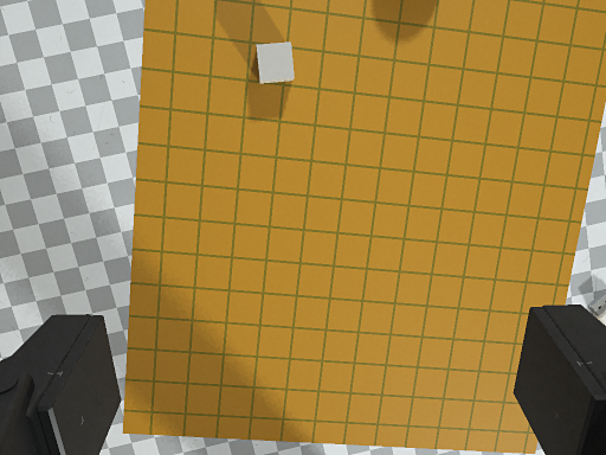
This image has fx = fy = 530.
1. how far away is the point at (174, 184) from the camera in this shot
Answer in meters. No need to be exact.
around 0.33 m
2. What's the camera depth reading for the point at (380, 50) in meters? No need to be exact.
around 0.32 m
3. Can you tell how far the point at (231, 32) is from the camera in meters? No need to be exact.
around 0.32 m
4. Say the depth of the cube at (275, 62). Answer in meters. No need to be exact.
around 0.30 m
